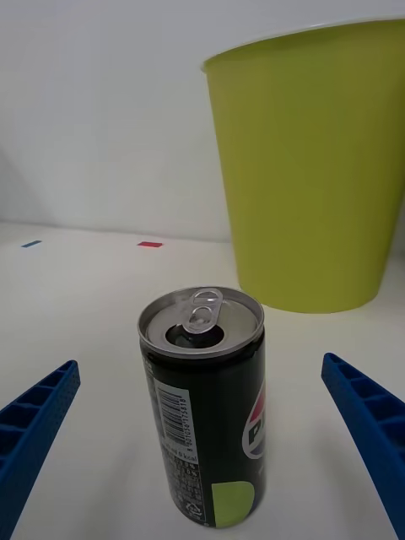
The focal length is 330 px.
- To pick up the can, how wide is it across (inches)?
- 2 in
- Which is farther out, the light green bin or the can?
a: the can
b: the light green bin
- b: the light green bin
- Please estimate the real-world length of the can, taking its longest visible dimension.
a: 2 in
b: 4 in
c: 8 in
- b: 4 in
